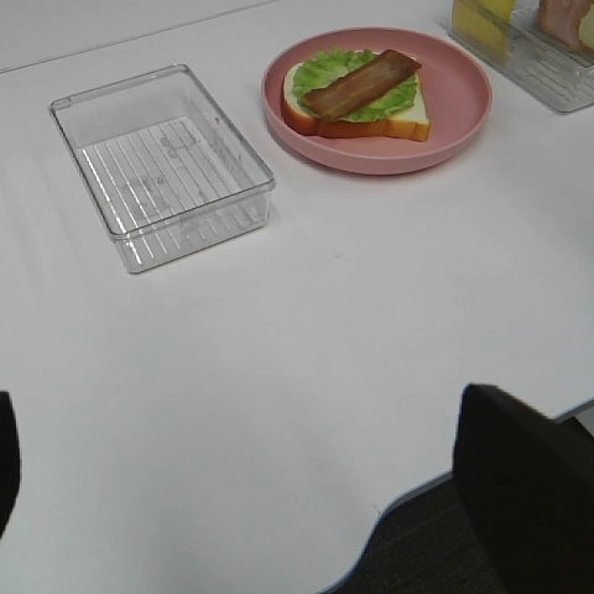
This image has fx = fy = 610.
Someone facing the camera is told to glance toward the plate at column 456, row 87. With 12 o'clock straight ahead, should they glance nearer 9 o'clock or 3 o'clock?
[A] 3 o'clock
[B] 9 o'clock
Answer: B
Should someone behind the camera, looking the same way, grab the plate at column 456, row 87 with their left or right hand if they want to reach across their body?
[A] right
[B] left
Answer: B
